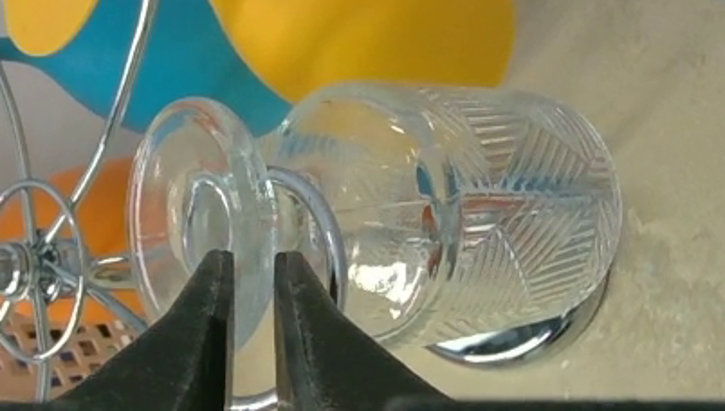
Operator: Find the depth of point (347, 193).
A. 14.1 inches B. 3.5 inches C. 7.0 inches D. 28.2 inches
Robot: C.
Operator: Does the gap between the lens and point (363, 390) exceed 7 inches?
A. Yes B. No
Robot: B.
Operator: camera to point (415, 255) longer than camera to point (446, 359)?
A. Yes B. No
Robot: B.
